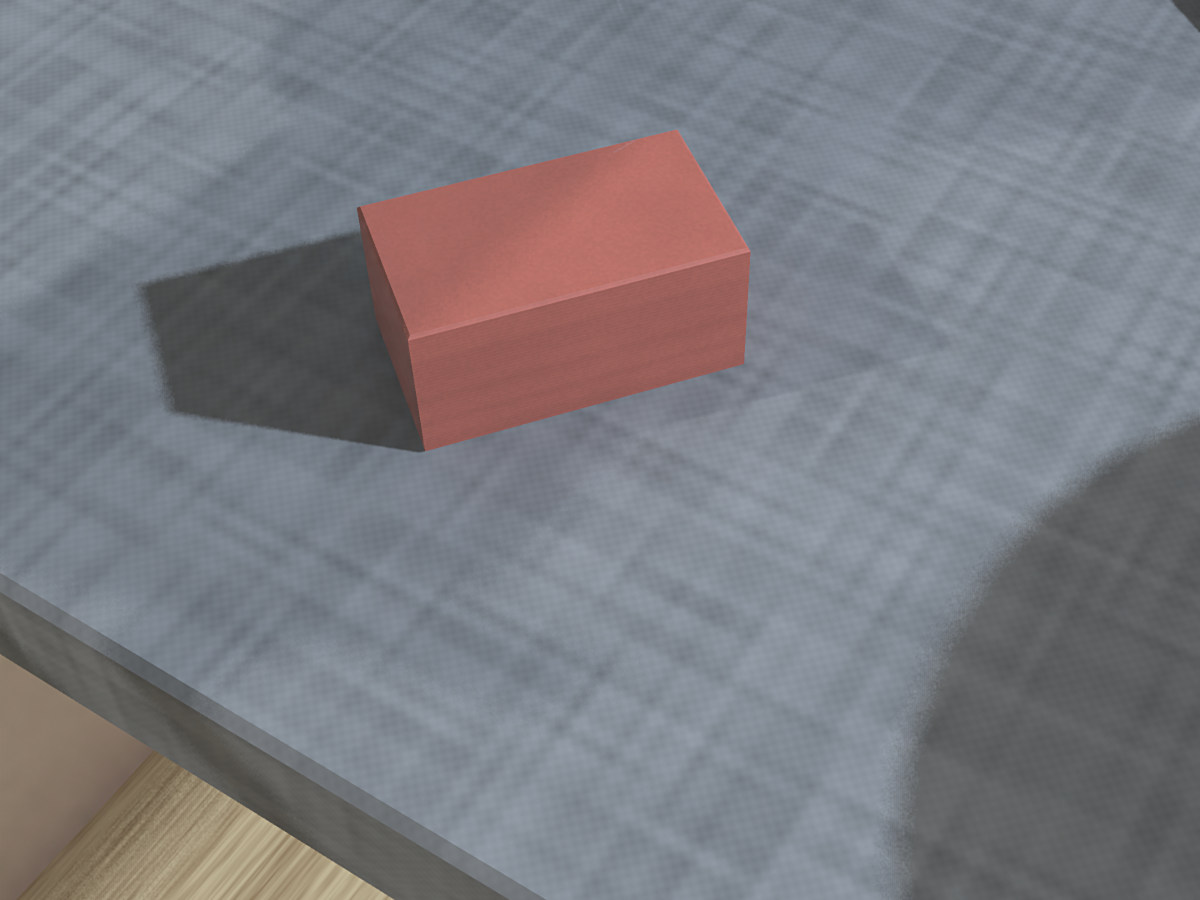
camera to the block at x=555, y=286 distance pls
Report lengths in cm.
27.2
Under 10 cm from the camera, point x=520, y=291? Reply YES or NO.
NO
Judge whether point x=216, y=734 lies more than 15 cm away from the camera. Reply YES or NO.
YES
How far into the scene is point x=648, y=157, counting from the camera? Report lengths in cm.
29.2
I'd like to know how much farther point x=345, y=171 is than point x=493, y=372 from where the camera is. Report lengths in cm.
5.7
